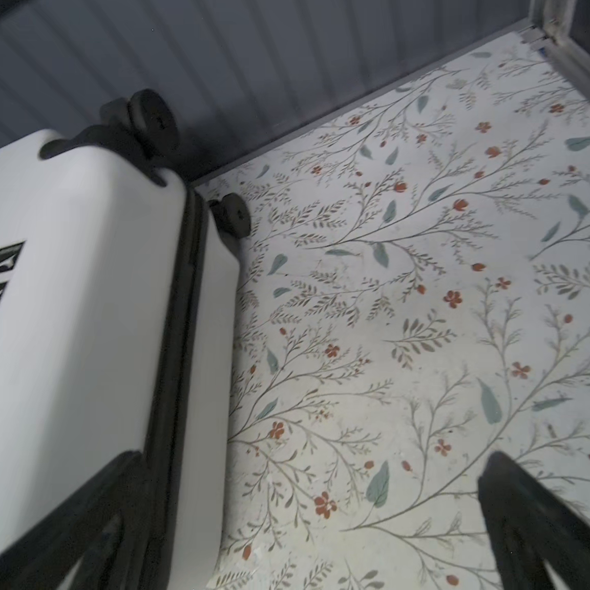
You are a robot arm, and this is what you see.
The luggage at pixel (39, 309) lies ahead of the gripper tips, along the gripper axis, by 11.5 cm.
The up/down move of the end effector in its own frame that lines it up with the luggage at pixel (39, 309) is 2.2 cm down.
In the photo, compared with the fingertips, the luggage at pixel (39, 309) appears higher.
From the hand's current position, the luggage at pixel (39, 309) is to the left.
